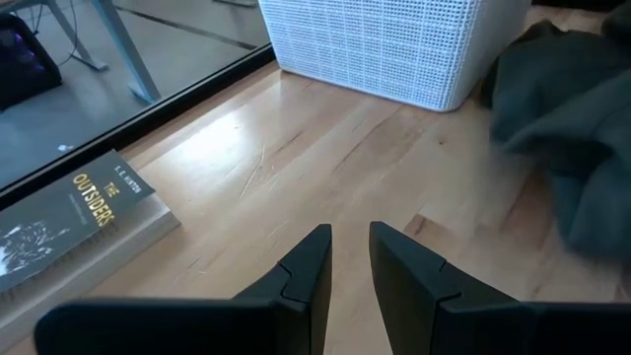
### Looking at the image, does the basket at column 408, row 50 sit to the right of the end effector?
Yes.

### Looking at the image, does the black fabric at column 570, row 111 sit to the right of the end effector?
Yes.

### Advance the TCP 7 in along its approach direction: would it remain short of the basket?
Yes.

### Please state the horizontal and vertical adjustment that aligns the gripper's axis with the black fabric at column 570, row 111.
Right by 6.4 in, up by 1.0 in.

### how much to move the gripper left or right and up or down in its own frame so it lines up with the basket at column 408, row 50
Right by 3.3 in, up by 2.7 in.

